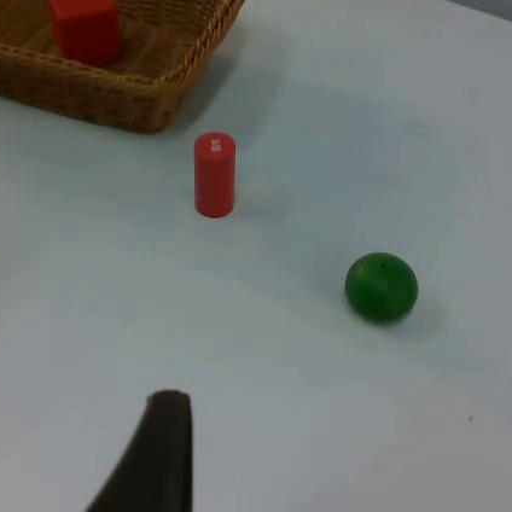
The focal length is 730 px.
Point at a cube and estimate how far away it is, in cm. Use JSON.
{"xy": [85, 16], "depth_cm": 59.7}
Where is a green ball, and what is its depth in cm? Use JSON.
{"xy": [380, 285], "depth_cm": 45.4}
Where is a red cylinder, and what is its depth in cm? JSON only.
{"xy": [214, 146], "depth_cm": 50.0}
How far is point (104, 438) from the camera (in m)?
0.428
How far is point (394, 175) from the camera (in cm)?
56.8
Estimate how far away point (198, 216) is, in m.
0.543
